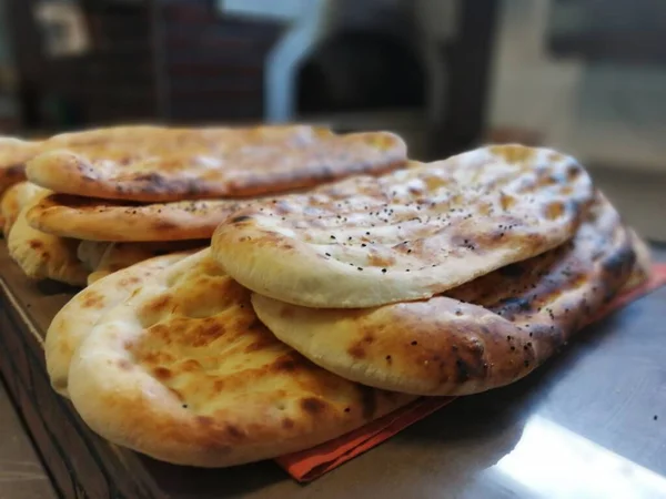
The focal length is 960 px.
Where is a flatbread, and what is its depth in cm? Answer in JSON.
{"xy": [468, 319], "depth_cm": 63.2}
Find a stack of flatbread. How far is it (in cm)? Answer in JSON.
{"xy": [343, 305], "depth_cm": 61.1}
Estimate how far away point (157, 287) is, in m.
0.676
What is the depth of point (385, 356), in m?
0.598
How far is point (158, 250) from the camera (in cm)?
77.8
